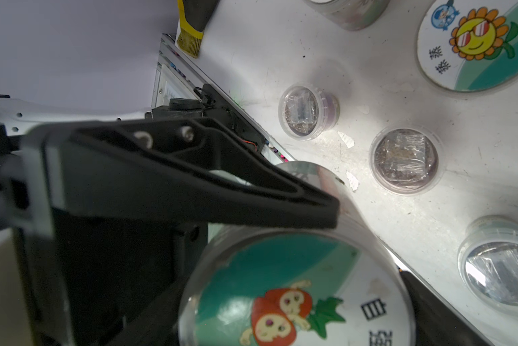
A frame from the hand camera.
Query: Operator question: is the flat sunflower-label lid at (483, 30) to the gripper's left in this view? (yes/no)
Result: no
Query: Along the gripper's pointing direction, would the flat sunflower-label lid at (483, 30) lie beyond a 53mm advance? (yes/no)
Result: yes
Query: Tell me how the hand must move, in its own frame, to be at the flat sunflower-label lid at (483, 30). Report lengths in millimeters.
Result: It's 134mm right, 91mm up and 119mm forward.
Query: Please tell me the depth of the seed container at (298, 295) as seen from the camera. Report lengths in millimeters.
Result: It's 76mm away.
